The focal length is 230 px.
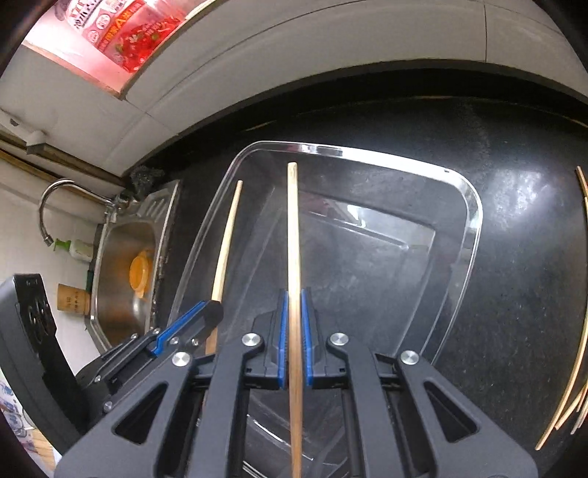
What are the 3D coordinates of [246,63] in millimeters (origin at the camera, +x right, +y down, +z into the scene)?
(-53, -193, 186)

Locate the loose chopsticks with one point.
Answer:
(577, 368)

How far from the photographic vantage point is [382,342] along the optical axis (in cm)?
14.6

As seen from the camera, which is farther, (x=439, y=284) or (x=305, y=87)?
(x=305, y=87)

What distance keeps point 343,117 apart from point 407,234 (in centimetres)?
14.4

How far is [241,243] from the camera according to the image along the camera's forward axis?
224 millimetres

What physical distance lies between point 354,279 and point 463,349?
0.345 ft

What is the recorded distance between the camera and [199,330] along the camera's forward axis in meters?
0.14

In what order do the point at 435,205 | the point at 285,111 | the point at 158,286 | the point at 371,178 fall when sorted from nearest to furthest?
the point at 435,205 → the point at 371,178 → the point at 285,111 → the point at 158,286

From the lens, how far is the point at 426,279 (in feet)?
0.47

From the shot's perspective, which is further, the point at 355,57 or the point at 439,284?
the point at 355,57

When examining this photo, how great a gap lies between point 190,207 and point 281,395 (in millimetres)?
268

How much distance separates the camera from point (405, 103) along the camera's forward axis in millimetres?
184

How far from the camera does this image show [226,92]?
0.23 metres

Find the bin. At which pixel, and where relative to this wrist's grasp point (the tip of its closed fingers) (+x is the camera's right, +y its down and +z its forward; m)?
(470, 235), offset (0.097, -0.040, -0.031)

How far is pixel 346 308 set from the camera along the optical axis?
0.546 feet

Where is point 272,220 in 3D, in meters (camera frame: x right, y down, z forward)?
(-0.022, -0.020, 0.218)

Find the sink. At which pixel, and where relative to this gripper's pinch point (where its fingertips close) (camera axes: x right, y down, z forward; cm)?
[110,294], offset (-59.4, 13.5, 40.4)

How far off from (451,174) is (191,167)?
1.168ft

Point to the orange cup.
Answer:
(140, 276)

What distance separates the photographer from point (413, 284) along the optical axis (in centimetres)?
14.7
